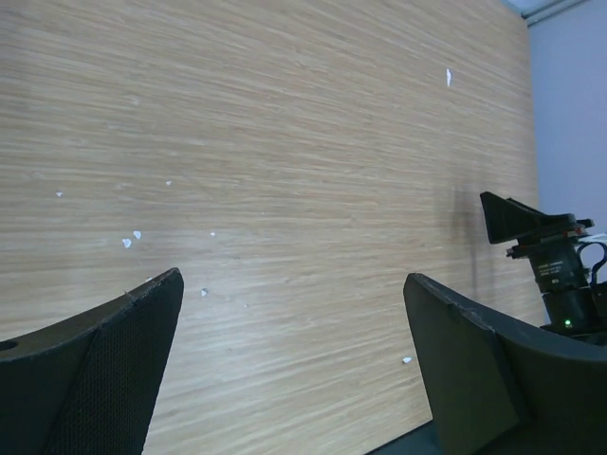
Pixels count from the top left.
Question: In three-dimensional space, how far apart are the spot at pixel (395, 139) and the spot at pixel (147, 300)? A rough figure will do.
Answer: around 445 mm

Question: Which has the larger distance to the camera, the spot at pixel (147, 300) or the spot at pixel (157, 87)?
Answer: the spot at pixel (157, 87)

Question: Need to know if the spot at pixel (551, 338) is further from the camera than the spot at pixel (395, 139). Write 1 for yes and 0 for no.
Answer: 0

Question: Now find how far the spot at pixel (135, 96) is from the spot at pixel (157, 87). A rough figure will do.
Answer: around 22 mm

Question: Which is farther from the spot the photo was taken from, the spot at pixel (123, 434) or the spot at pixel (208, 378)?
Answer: the spot at pixel (208, 378)

